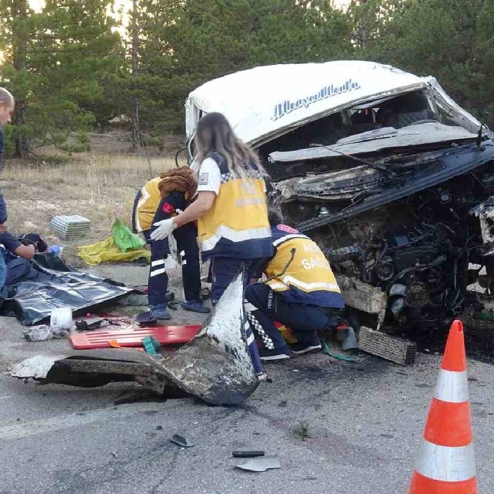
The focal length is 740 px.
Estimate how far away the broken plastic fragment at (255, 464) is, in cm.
344.7
